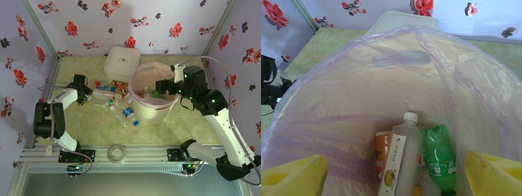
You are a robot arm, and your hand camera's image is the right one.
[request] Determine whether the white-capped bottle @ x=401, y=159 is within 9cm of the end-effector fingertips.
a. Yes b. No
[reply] b
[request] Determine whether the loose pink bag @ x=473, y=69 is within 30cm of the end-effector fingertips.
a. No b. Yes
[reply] b
